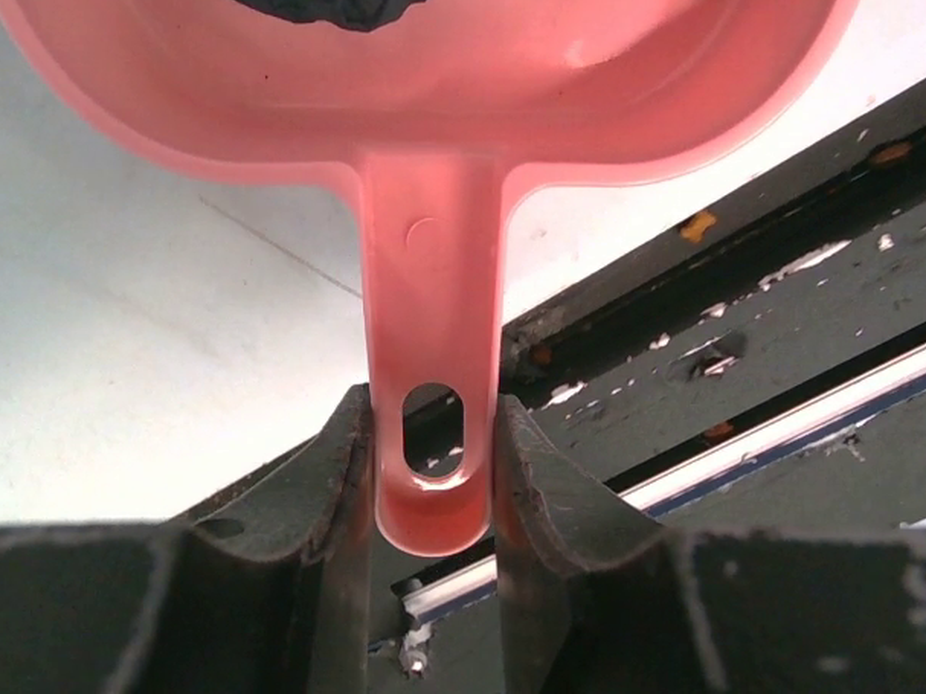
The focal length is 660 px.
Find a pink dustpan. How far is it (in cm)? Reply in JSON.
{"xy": [568, 72], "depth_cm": 13.2}
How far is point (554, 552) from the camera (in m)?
0.067
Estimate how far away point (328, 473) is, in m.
0.094
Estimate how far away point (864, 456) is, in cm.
20.7
